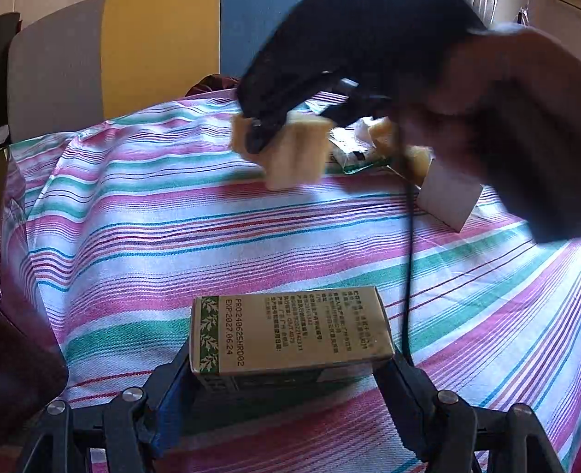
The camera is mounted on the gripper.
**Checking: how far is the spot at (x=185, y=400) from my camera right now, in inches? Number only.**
3.1

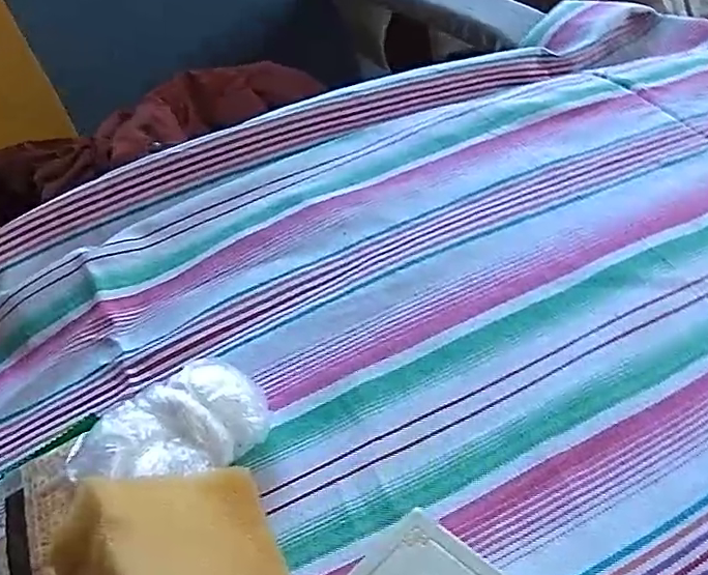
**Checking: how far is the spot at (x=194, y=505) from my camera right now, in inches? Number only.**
6.5

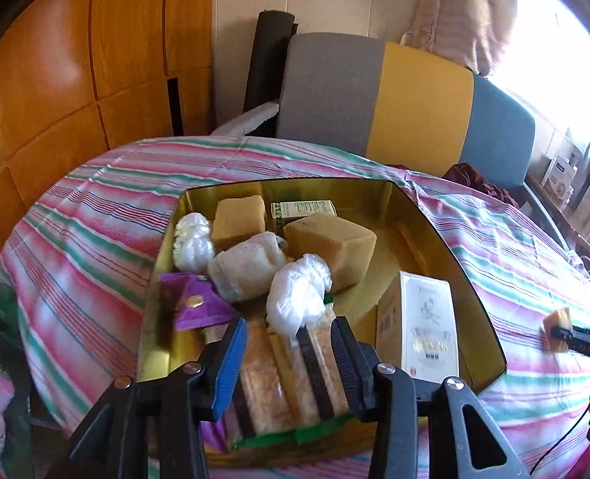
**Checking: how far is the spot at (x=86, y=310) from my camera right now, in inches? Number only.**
7.5

